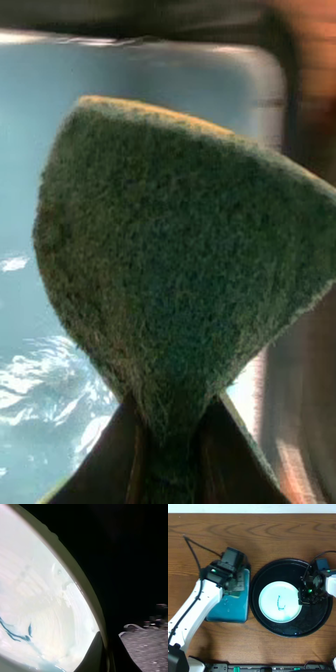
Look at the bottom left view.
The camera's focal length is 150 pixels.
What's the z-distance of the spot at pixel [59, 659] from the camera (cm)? 14.6 centimeters.
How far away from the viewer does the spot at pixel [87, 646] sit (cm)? 12.2 centimeters.
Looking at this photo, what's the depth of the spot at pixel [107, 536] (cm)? 7.4 centimeters.
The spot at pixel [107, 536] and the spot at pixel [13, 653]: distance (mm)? 165 millimeters.
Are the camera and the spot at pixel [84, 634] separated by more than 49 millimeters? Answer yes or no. Yes.
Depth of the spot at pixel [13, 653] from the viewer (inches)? 6.9 inches.
